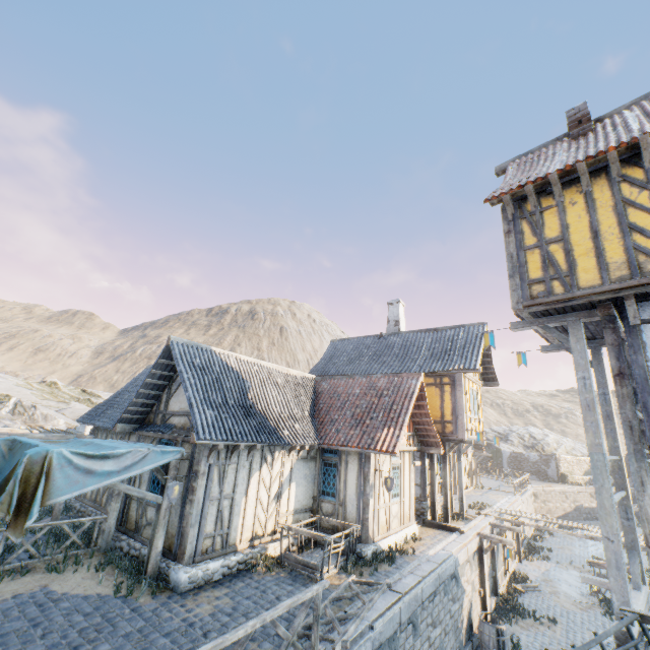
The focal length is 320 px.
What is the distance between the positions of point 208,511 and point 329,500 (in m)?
4.68

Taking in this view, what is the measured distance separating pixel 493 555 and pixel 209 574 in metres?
14.1

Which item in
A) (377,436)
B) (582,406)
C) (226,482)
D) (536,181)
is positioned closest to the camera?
(582,406)

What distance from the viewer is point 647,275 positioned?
616 cm

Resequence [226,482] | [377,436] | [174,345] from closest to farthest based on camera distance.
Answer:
[226,482] < [174,345] < [377,436]

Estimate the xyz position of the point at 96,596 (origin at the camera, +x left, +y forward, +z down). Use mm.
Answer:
(5086, 7250, 6061)

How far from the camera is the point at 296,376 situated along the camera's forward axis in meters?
15.2

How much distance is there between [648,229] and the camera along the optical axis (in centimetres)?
633

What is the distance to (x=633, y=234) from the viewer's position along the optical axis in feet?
21.3

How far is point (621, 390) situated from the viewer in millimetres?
6582

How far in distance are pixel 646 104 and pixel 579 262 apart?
5.15 meters

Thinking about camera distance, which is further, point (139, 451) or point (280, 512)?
point (280, 512)

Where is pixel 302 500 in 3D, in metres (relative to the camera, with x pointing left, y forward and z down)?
(0.83, 11.84, 6.38)

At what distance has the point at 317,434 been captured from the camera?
1275 cm

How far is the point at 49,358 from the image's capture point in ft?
259

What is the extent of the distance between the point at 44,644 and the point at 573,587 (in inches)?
932

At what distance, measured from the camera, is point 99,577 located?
26.6 ft

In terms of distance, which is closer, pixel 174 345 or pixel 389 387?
pixel 174 345

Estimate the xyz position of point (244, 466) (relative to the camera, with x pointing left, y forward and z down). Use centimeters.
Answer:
(248, 997, 435)

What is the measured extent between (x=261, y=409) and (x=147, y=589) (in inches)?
212

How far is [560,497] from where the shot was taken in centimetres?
3272

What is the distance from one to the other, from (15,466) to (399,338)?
682 inches
